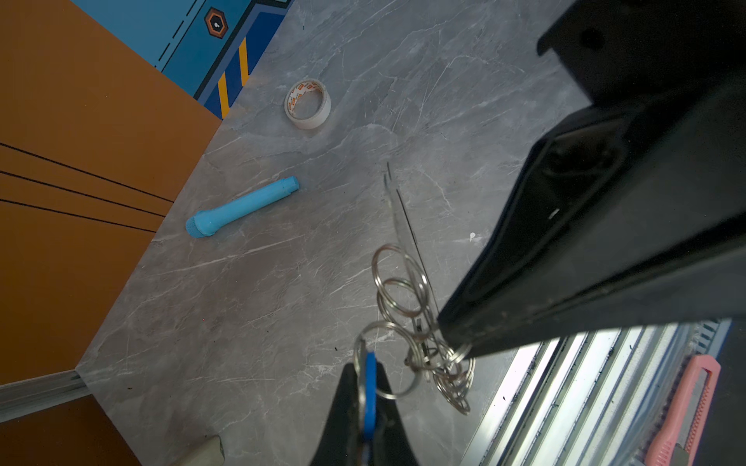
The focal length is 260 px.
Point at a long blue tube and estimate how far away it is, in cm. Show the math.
Pixel: (206, 222)
Opposite edges: (187, 230), (299, 186)
Size in the image = sqrt((299 - 187)^2 + (230 - 186)^2) = 120 px
Real size ≈ 23.3 cm
Depth = focal length * real size / size in the image = 260 * 23.3 / 120 = 50.5 cm
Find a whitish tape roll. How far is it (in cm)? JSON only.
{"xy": [309, 84], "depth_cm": 53.6}
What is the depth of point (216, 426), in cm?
46.0
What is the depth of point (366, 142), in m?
0.493
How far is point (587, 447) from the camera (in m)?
0.331
